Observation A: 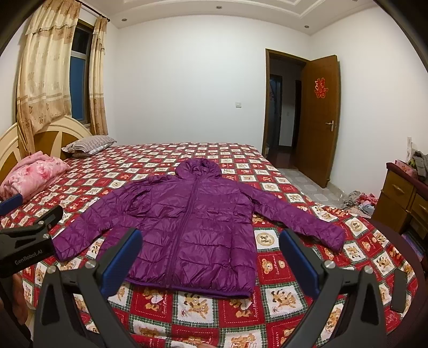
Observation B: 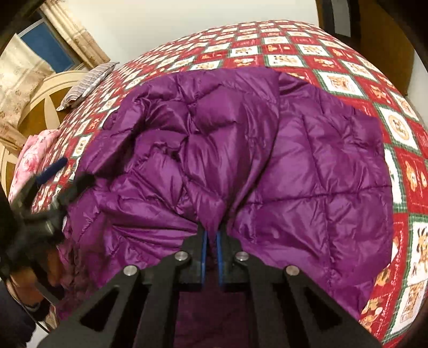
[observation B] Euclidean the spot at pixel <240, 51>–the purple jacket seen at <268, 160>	0.393 meters.
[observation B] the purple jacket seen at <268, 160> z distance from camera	0.139 meters.
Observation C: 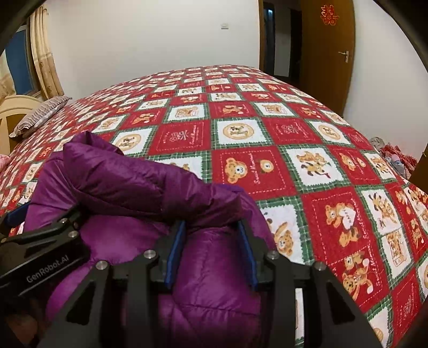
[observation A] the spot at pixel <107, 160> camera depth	1.138 meters.
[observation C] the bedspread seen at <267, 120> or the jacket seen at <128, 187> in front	The jacket.
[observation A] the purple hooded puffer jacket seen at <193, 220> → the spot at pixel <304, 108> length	2.908 meters.
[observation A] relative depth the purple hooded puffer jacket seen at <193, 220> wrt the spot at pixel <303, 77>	-1.629 meters.
